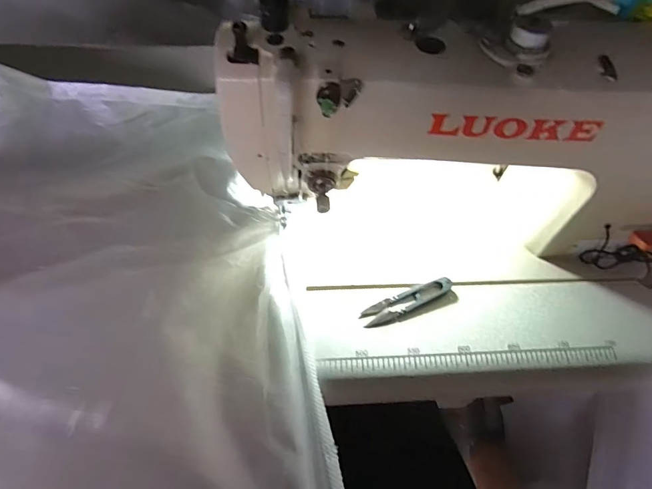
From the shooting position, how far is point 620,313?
0.43 metres

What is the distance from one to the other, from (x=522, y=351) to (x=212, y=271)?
1.024 ft

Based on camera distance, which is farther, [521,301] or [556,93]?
[521,301]

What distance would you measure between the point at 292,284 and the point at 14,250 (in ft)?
0.76

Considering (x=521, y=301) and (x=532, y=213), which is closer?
(x=521, y=301)

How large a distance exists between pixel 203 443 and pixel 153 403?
5.0 centimetres

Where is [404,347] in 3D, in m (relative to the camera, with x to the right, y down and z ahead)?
(0.077, 0.101, 0.397)

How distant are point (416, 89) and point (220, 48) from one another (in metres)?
0.14

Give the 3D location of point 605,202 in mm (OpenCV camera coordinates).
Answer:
(266, -40, 383)

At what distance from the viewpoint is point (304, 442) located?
34.5 cm

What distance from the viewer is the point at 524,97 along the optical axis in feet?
0.91

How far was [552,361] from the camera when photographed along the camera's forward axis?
397 millimetres

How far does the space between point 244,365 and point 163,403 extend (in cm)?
7.0

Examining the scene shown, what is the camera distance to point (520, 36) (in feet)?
0.90

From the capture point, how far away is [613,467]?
0.51 m

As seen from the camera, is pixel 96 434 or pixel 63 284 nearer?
pixel 96 434

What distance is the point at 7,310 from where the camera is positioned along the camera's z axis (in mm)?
280

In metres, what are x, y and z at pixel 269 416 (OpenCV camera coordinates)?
(-0.048, 0.145, 0.342)

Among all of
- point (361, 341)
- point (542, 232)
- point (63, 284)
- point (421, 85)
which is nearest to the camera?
point (421, 85)

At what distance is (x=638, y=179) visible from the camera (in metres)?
0.36

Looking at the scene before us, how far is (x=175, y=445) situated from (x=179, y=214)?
0.20m

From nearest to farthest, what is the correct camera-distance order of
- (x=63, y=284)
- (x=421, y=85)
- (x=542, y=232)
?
1. (x=421, y=85)
2. (x=63, y=284)
3. (x=542, y=232)

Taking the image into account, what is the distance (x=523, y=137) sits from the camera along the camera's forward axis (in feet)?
0.98
